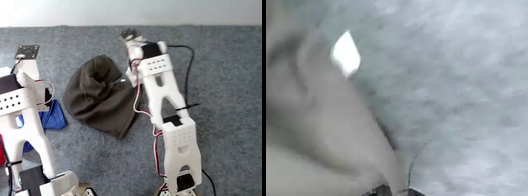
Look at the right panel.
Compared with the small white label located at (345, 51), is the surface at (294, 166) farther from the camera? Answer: No.
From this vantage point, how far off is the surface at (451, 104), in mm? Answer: 192 mm.
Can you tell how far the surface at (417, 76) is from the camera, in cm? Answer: 19 cm.
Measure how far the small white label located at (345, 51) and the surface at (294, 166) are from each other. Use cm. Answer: 6 cm.
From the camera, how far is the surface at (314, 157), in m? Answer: 0.15 m.
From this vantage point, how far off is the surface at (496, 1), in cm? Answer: 18 cm.
